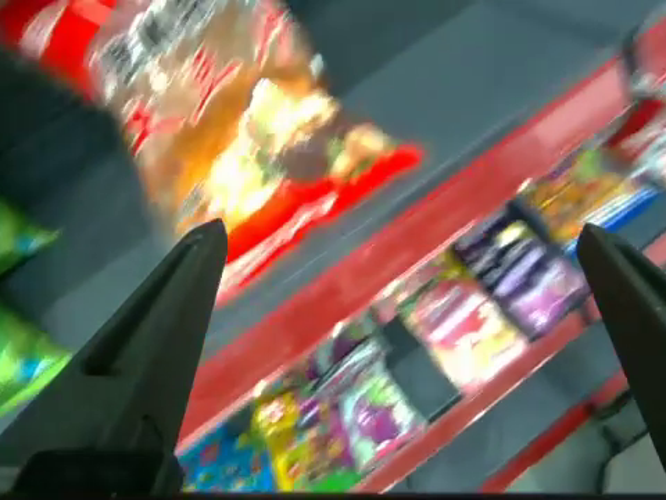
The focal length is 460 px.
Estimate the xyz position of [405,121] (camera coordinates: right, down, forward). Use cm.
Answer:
(5.6, -9.7, 34.6)

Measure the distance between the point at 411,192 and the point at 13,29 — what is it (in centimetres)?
29.6

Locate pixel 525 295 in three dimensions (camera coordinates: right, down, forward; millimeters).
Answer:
(280, 66, 644)

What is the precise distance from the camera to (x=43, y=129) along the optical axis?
1.489ft

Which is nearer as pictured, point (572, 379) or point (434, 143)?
point (434, 143)

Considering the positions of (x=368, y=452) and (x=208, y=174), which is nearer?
(x=208, y=174)

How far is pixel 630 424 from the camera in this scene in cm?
87.5

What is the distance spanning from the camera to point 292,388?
70.5 cm

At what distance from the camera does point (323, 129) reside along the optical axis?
0.29 metres

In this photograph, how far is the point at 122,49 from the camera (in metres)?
0.32

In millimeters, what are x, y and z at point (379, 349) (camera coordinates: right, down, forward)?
(71, 150, 683)

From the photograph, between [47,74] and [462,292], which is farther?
[462,292]

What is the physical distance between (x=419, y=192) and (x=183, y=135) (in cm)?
16.1

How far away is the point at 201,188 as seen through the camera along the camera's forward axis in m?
0.31

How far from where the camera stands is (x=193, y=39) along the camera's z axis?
316 mm

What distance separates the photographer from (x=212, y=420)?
0.30 meters

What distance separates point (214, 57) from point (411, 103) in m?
0.15

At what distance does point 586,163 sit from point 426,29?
1.455 ft

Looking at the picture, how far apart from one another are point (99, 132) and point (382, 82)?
28.2cm

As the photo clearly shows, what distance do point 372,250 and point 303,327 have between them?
0.07 metres

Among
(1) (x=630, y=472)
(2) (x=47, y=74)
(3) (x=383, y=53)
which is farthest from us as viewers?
(1) (x=630, y=472)

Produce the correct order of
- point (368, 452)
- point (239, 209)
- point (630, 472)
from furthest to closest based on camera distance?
point (630, 472), point (368, 452), point (239, 209)

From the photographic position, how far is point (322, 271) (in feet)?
0.96
